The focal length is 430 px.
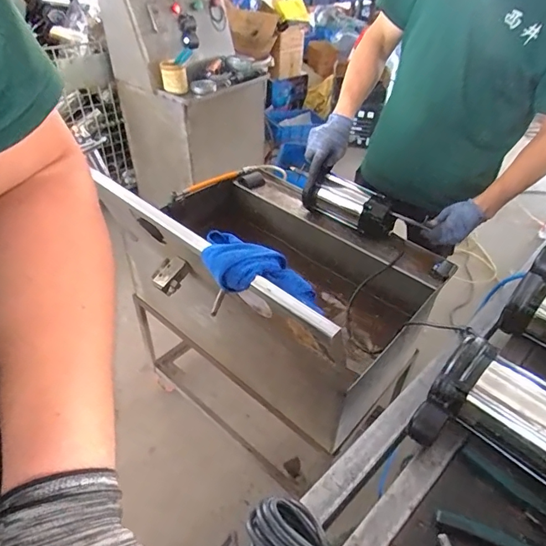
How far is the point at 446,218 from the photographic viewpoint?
39.63 inches

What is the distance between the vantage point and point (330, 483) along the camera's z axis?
0.517m

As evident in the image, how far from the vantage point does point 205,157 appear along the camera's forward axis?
181.4cm

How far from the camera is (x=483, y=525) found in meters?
0.468

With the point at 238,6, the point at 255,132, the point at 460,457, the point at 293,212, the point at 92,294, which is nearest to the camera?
the point at 92,294

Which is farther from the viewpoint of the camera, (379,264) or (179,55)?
(179,55)

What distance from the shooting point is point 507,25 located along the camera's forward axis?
87.7 centimetres

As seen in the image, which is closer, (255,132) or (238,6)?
(255,132)

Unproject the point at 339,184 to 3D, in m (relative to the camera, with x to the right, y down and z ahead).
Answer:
(0.173, -0.230, 1.124)

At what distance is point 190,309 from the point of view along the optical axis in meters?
1.029

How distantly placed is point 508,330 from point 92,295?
0.663 metres

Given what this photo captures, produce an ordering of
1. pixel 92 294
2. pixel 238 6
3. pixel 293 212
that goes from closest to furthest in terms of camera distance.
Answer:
pixel 92 294
pixel 293 212
pixel 238 6

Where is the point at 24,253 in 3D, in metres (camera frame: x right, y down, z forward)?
(-0.163, -0.012, 0.292)

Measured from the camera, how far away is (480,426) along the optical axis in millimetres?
547

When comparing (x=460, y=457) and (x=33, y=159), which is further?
(x=460, y=457)

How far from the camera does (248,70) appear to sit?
190.3 cm

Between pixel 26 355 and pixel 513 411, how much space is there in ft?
1.747

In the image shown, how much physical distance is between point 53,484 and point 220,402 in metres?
1.284

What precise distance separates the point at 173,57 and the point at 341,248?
1.132 metres

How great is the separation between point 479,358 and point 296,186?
81.6 centimetres

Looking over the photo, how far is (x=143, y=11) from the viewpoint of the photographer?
5.424ft

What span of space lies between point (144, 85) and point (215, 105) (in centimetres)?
28.8

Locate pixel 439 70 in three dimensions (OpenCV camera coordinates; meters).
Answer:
(0.430, -0.520, 1.110)
